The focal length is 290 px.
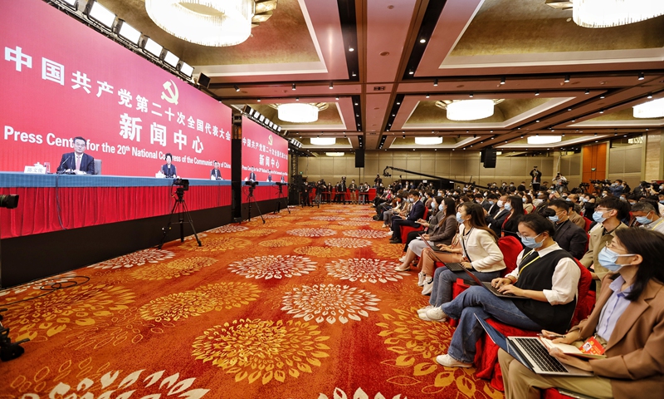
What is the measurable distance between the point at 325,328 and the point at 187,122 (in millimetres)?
5627

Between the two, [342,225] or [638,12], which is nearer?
[638,12]

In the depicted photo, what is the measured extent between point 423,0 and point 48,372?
5516 millimetres

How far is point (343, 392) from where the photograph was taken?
69.6 inches

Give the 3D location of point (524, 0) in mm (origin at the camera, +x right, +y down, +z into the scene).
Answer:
(3376, -3493, 5113)

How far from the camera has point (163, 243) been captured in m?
5.83

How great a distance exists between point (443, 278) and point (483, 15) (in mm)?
5351

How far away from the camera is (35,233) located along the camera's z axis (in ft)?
11.5

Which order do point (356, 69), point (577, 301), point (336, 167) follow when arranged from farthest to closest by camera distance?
point (336, 167) > point (356, 69) > point (577, 301)

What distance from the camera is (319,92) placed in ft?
27.5

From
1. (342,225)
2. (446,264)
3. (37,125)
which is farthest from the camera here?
(342,225)

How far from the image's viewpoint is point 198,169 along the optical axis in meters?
6.76

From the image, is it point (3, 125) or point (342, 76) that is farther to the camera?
point (342, 76)

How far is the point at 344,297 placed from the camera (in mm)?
3242

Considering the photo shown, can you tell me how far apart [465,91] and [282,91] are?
5.19 meters

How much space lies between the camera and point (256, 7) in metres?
4.72

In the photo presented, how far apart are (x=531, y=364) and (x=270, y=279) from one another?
297cm

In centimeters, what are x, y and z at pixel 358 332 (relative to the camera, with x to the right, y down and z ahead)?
(23, 114, 250)

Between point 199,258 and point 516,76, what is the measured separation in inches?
314

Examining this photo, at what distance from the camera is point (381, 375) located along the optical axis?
193cm

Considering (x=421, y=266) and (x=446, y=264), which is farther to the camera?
(x=421, y=266)

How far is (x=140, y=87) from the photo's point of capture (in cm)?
502

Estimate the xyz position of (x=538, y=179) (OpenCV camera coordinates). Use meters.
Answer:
(12.24, -1.21, 17.27)
